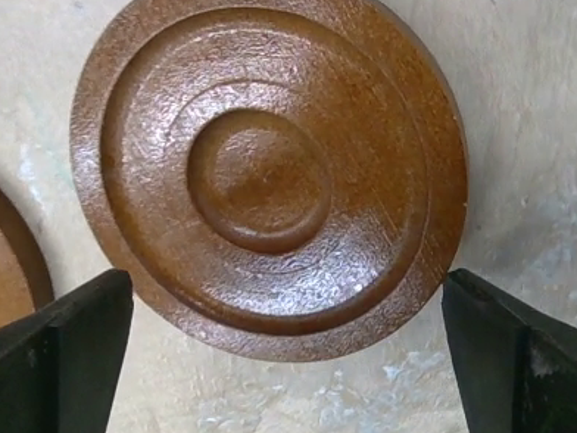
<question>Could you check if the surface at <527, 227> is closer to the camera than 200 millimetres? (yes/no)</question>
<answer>yes</answer>
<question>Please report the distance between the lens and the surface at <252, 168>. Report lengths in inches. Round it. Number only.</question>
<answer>6</answer>
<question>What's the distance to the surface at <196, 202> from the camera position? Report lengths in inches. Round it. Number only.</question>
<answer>6</answer>
